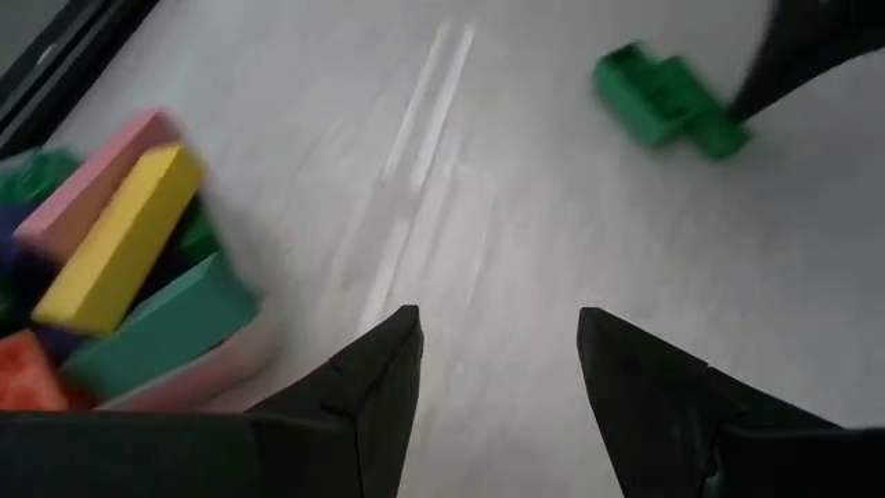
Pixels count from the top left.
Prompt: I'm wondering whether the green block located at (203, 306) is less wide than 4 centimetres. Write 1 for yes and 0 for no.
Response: 1

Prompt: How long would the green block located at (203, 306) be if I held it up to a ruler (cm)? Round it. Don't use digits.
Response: seven centimetres

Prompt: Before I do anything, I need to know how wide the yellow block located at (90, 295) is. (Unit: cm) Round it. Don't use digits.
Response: three centimetres

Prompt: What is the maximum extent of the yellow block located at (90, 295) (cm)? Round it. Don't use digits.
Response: eight centimetres

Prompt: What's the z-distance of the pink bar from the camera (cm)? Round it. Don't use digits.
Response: sixteen centimetres

